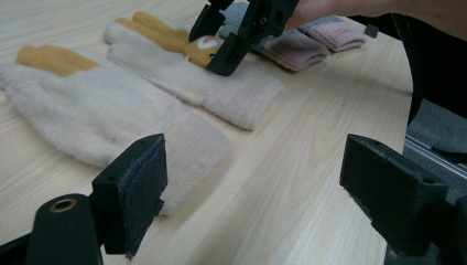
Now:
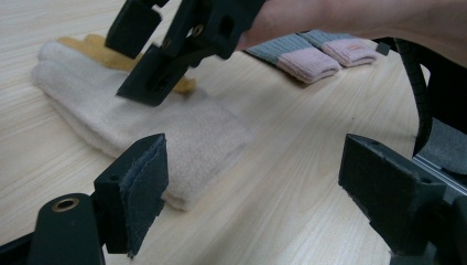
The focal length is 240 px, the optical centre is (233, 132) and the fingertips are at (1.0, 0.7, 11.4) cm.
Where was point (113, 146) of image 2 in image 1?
[87, 152]
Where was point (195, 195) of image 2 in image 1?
[180, 198]
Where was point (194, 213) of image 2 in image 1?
[179, 217]
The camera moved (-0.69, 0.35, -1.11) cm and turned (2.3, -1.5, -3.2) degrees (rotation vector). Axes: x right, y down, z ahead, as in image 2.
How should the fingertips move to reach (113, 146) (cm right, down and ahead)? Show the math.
Same point in image 1: (87, 152)
Lens distortion: small
Without the rotation = (87, 152) rotated by (-2.3, 1.5, 3.2) degrees = (94, 153)
Shift in x = 94 - 113 = -19 px
Pixels from centre = 94 - 233 = -139 px
Depth = (focal length * move right - pixels from centre * move ahead) / shift = (240 * (-0.69) - (-139) * (-1.11)) / (-19) = (-165.6 - 154.29) / (-19) = -319.89 / (-19) = 16.8 cm
Right of the camera = (x - centre x) * depth / focal length = (113 - 233) * 16.8 / 240 = -8.4 cm
Down from the camera = (y - centre y) * depth / focal length = (146 - 132) * 16.8 / 240 = 1.0 cm
Offset = (right, down, depth) - fingertips = (-8.4, 1.0, 16.8) - (1.0, 0.7, 11.4) = (-9.4, 0.3, 5.4) cm
If I closed now, would that point be between the fingertips? no
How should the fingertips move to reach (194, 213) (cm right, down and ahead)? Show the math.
Same point in image 1: (179, 217)
Lens distortion: small
Without the rotation = (179, 217) rotated by (-2.3, 1.5, 3.2) degrees = (180, 224)
Shift in x = 180 - 194 = -14 px
Pixels from centre = 180 - 233 = -53 px
Depth = (focal length * move right - pixels from centre * move ahead) / shift = (240 * (-0.69) - (-53) * (-1.11)) / (-14) = (-165.6 - 58.83) / (-14) = -224.43 / (-14) = 16.0 cm
Right of the camera = (x - centre x) * depth / focal length = (194 - 233) * 16.0 / 240 = -2.6 cm
Down from the camera = (y - centre y) * depth / focal length = (213 - 132) * 16.0 / 240 = 5.4 cm
Offset = (right, down, depth) - fingertips = (-2.6, 5.4, 16.0) - (1.0, 0.7, 11.4) = (-3.6, 4.7, 4.6) cm
If I closed now, would that point be between the fingertips? no
